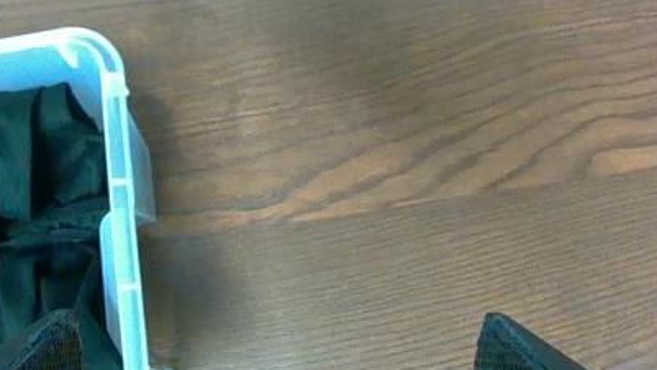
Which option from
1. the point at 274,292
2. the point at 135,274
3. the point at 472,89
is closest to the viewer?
the point at 135,274

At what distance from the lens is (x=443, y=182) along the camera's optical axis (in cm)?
40.6

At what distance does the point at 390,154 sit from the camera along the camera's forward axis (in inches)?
16.04

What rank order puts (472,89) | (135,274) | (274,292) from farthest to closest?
(472,89) > (274,292) > (135,274)

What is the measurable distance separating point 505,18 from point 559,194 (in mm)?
147

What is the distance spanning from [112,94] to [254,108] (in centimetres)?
15.5

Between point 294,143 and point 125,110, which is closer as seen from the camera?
point 125,110

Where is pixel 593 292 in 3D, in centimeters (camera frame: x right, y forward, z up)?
(18.5, 39.6, -7.5)

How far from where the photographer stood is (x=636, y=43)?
0.441 m

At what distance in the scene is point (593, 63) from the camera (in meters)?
0.435

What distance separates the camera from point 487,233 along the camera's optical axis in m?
0.400

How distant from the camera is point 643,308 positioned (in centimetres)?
39.5

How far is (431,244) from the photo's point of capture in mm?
395

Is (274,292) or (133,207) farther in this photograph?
(274,292)

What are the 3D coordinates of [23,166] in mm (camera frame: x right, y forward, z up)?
(-167, 275, 10)

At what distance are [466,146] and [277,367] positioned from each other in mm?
212

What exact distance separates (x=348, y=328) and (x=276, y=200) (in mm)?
104

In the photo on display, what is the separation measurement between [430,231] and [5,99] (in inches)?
11.46

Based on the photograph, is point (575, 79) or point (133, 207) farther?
point (575, 79)

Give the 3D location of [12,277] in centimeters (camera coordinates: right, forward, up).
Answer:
(-17.8, 28.5, -5.2)

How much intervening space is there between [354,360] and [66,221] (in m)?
0.211

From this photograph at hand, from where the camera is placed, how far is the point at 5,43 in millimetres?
264

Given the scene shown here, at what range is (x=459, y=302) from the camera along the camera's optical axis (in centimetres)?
38.7
